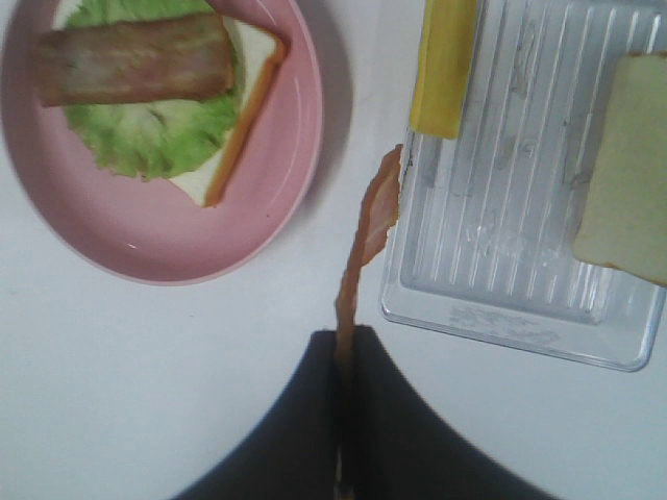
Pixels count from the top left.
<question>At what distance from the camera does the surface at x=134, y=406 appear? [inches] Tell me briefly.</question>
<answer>Somewhere near 14.6 inches.</answer>
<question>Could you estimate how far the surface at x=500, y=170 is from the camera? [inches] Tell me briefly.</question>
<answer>The surface at x=500, y=170 sits about 11.8 inches away.</answer>
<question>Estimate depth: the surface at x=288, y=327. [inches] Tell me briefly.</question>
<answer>Its depth is about 13.4 inches.</answer>
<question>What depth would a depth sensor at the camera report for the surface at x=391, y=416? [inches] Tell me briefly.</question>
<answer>3.2 inches or so.</answer>
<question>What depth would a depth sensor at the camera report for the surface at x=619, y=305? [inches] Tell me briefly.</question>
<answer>The camera is 11.8 inches from the surface at x=619, y=305.</answer>
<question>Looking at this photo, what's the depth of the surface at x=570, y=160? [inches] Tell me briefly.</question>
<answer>Its depth is about 11.5 inches.</answer>
